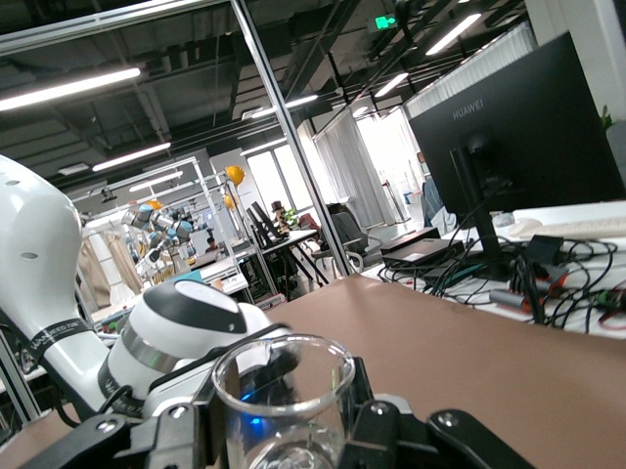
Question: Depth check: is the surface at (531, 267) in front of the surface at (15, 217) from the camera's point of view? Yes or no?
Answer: No

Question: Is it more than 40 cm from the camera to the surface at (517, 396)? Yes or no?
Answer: Yes

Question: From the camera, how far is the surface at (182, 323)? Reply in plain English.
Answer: Roughly 30.0 cm from the viewpoint.

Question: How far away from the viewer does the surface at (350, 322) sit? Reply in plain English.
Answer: Close to 96.8 cm.

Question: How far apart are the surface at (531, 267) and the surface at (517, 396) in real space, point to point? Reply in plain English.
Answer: Estimated: 30.3 cm.

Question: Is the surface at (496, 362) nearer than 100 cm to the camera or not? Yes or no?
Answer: Yes

